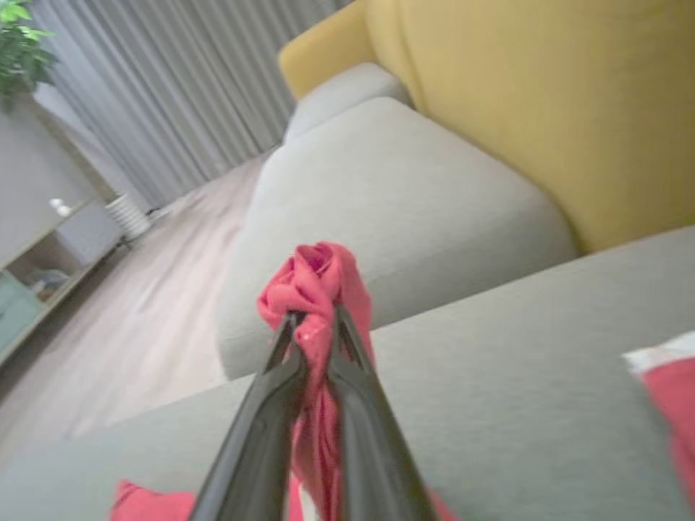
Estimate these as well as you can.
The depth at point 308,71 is 2.44 meters.
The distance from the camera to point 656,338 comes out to 0.24 meters.
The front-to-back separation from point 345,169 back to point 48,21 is 2.01 meters.
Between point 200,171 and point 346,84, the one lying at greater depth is point 200,171.
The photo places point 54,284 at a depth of 2.18 meters.
